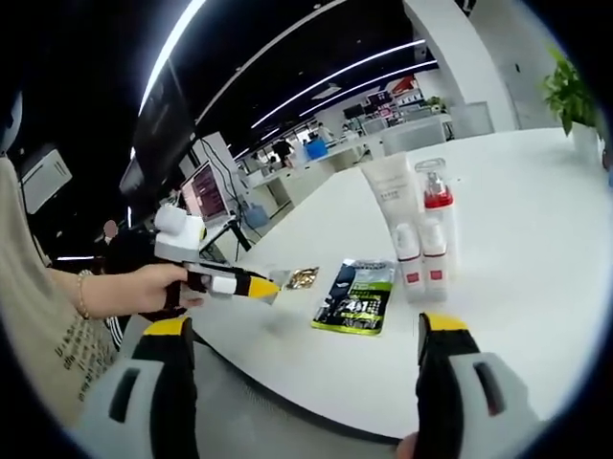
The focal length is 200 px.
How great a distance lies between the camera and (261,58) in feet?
7.77

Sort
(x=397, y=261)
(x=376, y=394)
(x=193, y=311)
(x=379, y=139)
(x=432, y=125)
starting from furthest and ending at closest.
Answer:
(x=379, y=139)
(x=432, y=125)
(x=193, y=311)
(x=397, y=261)
(x=376, y=394)

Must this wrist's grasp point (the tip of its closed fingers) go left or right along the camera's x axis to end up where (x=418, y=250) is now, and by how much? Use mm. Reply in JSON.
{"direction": "right", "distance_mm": 115}

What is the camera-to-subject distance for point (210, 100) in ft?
9.68

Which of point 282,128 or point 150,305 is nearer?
point 150,305

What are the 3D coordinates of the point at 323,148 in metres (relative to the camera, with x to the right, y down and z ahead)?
(0.280, -1.217, 2.871)

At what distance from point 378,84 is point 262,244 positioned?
5.65m

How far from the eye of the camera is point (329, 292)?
340 mm

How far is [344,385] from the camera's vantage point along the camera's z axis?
0.18 metres

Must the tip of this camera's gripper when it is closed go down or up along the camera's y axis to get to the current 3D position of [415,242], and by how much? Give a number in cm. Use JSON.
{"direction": "up", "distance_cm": 4.1}

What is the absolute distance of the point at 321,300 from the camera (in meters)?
0.34

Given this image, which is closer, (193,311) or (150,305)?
(150,305)

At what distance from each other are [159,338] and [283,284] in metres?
0.37

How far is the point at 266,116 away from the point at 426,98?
14.095ft

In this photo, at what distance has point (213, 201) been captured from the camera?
725 millimetres

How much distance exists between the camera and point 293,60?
274.8 cm

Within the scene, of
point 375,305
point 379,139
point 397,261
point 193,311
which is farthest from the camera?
point 379,139

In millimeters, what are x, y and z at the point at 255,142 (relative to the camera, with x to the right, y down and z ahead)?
(-1400, -2440, 5220)

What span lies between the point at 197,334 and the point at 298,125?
586.7cm

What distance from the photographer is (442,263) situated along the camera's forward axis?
18.4 cm

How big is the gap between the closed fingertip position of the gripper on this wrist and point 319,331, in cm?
17.9

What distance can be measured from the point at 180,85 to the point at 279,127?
5.39m

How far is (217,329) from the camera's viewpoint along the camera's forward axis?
380 millimetres

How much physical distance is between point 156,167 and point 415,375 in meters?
1.03

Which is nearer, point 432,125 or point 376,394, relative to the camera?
point 376,394

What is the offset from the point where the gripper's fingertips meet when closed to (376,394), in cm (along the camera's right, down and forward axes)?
(6.6, 12.2, 2.3)

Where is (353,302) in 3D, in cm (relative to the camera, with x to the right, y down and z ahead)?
(7.6, 11.4, 29.1)
